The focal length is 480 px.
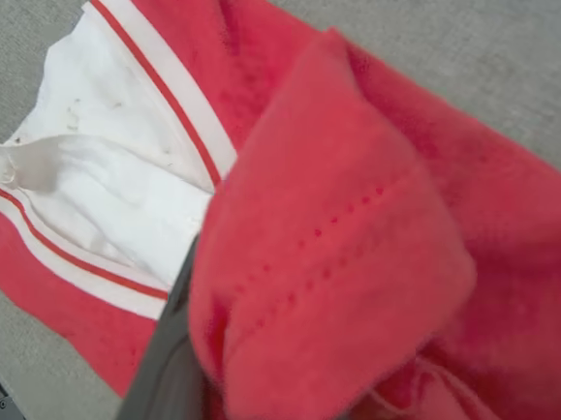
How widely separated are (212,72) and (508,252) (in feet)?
0.415

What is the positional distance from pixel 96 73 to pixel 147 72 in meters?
0.026

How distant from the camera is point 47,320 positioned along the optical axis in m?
0.216

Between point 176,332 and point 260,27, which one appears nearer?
point 176,332

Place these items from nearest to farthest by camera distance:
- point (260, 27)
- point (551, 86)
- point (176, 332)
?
point (176, 332) < point (551, 86) < point (260, 27)

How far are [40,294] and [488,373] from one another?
0.627 feet

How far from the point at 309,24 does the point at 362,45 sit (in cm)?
2.6

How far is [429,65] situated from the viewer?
0.187m

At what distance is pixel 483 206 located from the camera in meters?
0.161

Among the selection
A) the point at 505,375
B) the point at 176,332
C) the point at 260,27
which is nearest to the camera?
the point at 176,332

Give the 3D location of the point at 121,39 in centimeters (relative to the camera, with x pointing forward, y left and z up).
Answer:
(19.9, 6.9, 7.4)

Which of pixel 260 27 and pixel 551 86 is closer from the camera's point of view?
pixel 551 86

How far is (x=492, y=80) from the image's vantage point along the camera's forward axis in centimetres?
18.0

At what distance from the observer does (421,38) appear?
0.623ft

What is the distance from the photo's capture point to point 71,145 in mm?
200

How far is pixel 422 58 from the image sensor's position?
188mm

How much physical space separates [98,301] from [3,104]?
132mm

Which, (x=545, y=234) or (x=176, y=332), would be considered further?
(x=545, y=234)

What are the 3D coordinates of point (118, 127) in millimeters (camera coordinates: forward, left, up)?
(199, 70, 36)

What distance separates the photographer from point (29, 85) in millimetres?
245

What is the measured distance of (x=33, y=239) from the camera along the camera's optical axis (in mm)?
214

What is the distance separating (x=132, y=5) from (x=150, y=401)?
185mm

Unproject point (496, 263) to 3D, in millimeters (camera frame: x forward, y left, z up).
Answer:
(157, -67, -17)
